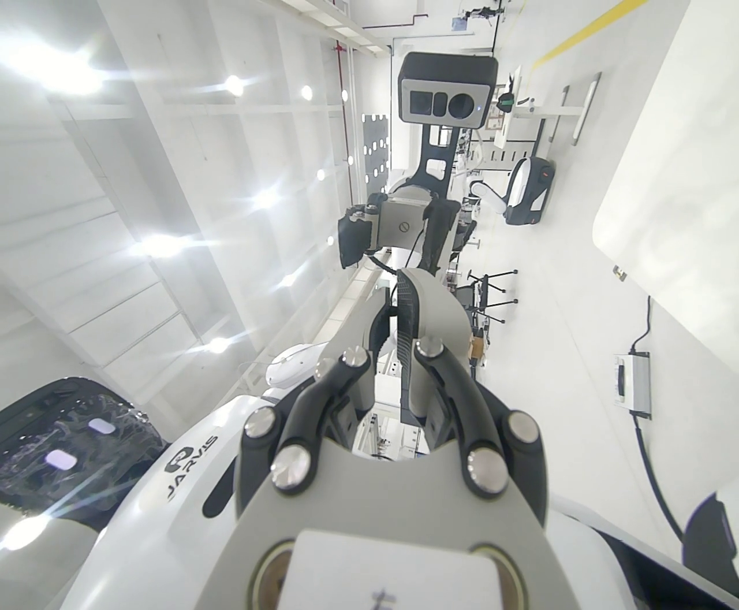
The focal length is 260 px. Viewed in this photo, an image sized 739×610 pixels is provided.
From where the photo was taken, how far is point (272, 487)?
5.7cm

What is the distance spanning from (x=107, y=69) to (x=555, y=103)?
510.6 cm

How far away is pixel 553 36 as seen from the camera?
3081 mm

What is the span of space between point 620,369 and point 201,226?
17.381 feet

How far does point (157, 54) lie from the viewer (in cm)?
333.6

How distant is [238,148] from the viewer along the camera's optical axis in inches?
178.08

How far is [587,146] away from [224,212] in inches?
200.23

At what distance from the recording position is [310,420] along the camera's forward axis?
0.07 m

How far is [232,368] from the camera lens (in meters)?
5.25

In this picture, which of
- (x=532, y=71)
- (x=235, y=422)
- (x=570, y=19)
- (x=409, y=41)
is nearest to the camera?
(x=235, y=422)

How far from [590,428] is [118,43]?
5917mm

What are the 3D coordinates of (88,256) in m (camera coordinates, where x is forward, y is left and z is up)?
(3.131, 3.703, 0.357)

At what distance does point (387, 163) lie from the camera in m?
7.83

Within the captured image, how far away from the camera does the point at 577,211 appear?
6.739 ft

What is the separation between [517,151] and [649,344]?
290.3 centimetres

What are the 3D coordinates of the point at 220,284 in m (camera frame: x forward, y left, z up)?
(4.731, 3.169, 0.019)

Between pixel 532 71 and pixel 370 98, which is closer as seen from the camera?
pixel 532 71

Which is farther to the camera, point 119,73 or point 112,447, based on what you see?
point 119,73

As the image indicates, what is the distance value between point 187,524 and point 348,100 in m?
8.82

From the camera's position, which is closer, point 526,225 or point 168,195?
point 526,225

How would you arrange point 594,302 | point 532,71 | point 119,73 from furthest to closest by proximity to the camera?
1. point 532,71
2. point 119,73
3. point 594,302

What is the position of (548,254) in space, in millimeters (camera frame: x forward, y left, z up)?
(2517, -1542, 305)

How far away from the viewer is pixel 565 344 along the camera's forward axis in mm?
1962
